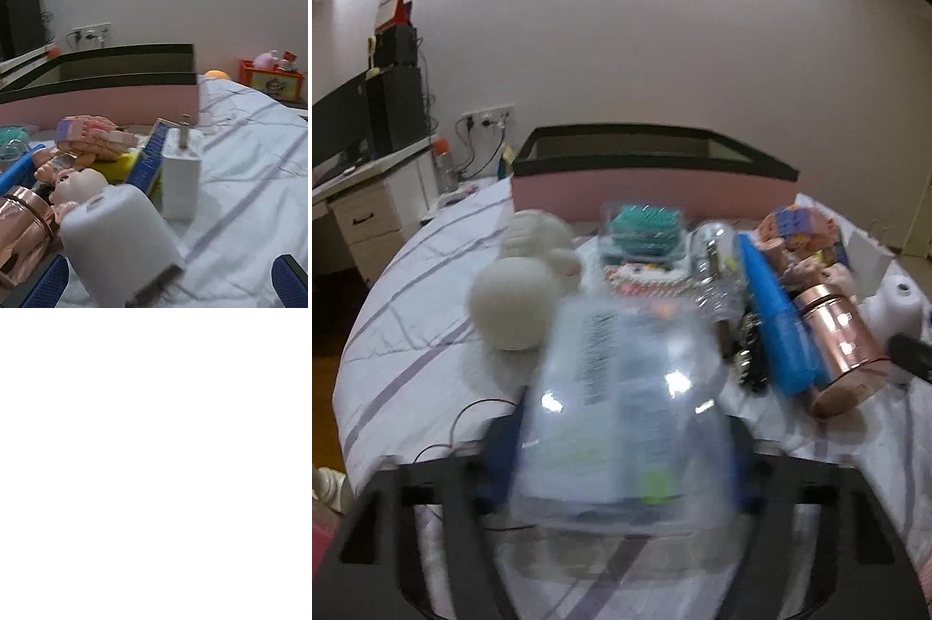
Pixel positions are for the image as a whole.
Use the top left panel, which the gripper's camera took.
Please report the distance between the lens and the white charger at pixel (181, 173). 14.6 centimetres
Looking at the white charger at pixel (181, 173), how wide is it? 2.3 centimetres
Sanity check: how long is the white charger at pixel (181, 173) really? 6.3 centimetres
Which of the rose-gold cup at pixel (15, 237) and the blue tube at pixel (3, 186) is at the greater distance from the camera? the blue tube
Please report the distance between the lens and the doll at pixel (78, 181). 14.7 centimetres
